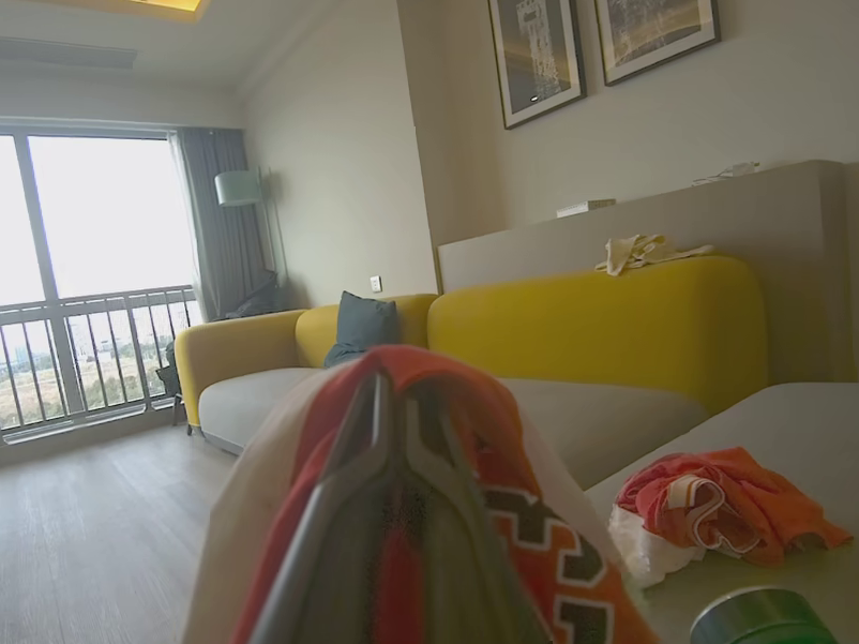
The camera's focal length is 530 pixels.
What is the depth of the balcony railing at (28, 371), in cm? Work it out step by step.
Physical span: about 76.2 cm
Endpoints: (19, 304), (37, 429)
Span in pixels = sqrt((37 - 19)^2 + (429 - 304)^2) = 126 px
Distance from the camera = focal length * physical span / span in pixels = 530 * 76.2 / 126 = 320.5 cm
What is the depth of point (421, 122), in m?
2.408
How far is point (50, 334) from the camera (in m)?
3.200
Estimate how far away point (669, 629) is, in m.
0.460
